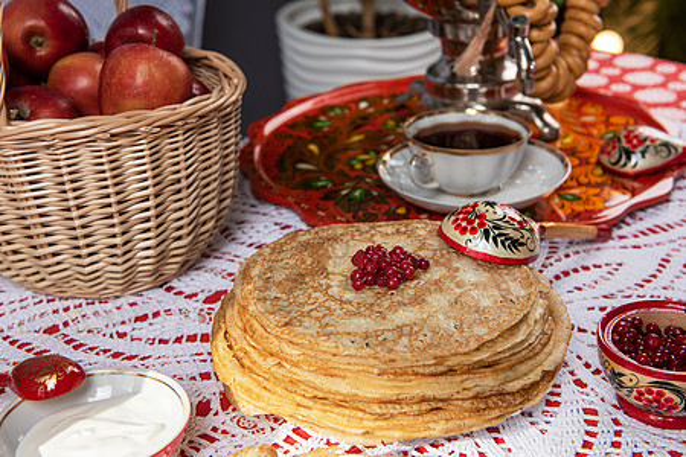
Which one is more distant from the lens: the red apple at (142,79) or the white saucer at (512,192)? The white saucer
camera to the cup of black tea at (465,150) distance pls 87.6 cm
